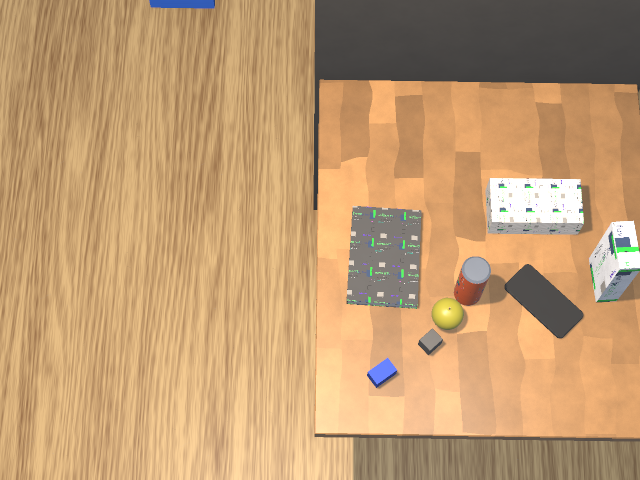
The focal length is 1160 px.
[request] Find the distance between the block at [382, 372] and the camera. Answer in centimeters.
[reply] about 213 cm
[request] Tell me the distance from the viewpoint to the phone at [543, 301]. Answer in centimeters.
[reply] about 221 cm
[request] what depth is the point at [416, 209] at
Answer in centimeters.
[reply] about 229 cm
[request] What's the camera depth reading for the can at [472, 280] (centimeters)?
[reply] about 209 cm
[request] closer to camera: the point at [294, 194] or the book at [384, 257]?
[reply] the book at [384, 257]
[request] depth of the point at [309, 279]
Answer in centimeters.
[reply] about 295 cm
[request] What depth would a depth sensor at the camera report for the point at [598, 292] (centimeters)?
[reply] about 219 cm
